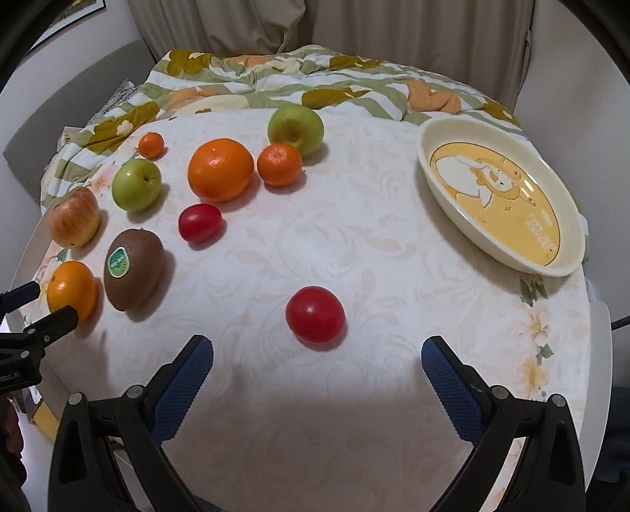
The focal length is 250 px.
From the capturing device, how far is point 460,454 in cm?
9.4

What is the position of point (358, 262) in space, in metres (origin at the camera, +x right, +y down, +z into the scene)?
(0.029, 0.004, 0.165)

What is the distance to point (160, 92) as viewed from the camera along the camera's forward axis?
0.74 m

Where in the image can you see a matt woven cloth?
[396,243]

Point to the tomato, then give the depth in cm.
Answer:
[314,314], 12.5 cm

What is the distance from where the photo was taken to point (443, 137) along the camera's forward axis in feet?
0.71

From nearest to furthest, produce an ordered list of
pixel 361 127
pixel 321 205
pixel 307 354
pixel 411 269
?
pixel 307 354 → pixel 411 269 → pixel 321 205 → pixel 361 127

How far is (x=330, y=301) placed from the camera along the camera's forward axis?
0.13m

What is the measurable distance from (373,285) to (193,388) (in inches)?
4.71

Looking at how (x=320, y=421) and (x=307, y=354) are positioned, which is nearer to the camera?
(x=320, y=421)

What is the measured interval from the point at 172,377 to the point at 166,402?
1.1 centimetres

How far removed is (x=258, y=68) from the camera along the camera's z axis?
729mm

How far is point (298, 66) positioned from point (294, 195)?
3.079 ft

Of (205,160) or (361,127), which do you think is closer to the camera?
(205,160)

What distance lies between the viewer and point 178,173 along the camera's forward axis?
23.1cm

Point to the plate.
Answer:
(566, 267)

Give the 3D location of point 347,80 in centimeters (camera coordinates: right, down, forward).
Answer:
(11.4, -61.6, 70.4)

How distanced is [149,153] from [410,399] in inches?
14.10

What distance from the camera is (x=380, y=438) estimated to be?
0.353 ft

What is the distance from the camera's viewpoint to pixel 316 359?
0.13 m
